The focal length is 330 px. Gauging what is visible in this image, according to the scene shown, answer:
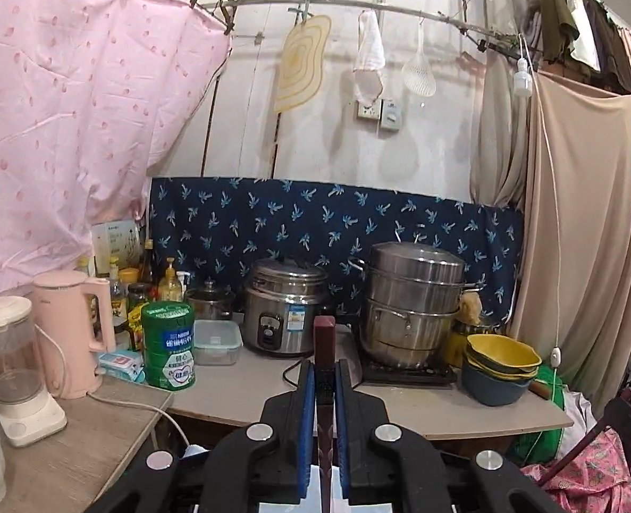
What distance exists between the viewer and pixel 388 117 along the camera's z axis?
117.2 centimetres

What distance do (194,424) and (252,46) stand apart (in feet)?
4.454

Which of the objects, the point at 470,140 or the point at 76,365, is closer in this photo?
the point at 76,365

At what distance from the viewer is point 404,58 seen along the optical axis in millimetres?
1157

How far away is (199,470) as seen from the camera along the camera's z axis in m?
0.061

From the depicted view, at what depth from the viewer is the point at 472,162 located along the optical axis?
122.3cm

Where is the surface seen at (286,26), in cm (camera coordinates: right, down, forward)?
(-12.7, -97.9, 113.2)

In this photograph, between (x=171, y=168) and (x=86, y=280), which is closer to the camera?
(x=86, y=280)

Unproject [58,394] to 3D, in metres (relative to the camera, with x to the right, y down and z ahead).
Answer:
(-0.520, 0.260, 0.459)

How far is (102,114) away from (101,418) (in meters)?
0.820

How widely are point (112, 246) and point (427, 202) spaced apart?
3.626 feet

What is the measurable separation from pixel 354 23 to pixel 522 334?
1444 millimetres

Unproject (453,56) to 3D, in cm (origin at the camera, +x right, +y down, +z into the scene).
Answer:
(59.6, -89.8, 115.6)

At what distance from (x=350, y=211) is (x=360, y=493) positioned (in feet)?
3.606

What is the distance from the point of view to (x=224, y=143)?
1.213 meters

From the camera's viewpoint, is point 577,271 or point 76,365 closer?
point 76,365

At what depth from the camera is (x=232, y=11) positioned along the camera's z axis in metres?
1.083

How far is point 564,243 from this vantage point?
3.154 feet

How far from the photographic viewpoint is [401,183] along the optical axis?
1.235 meters

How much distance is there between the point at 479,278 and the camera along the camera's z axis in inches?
43.27

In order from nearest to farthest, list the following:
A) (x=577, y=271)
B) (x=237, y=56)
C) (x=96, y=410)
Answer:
(x=96, y=410)
(x=577, y=271)
(x=237, y=56)

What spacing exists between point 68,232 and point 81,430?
54.1cm

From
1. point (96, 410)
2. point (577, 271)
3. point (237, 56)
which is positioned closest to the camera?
point (96, 410)
